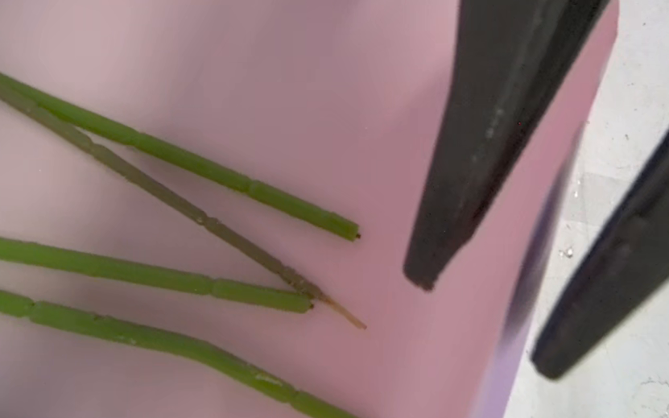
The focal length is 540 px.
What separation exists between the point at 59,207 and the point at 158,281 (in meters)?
0.033

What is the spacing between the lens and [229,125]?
17.7cm

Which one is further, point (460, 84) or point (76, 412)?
point (76, 412)

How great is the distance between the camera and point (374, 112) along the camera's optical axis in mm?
184

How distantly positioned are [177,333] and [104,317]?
20mm

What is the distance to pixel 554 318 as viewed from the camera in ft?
0.277

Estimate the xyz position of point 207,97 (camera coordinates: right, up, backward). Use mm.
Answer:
(-38, 33, -177)

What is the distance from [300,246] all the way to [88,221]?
0.060 m

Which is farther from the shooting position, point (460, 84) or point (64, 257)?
point (64, 257)

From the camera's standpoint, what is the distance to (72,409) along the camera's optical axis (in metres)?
0.169

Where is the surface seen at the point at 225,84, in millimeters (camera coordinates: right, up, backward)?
(-33, 37, -178)

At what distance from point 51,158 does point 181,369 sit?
0.222 feet

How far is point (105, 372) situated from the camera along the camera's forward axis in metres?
0.170

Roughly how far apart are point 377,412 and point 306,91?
0.100 meters

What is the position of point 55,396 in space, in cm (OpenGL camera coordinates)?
(-7.4, -4.7, -16.8)

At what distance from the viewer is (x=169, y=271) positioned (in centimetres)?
17.2

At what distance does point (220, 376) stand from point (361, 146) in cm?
7.8

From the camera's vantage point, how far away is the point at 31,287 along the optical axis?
168 millimetres

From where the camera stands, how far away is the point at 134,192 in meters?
0.173

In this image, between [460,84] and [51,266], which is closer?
[460,84]

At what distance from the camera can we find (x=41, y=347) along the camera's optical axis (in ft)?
0.552
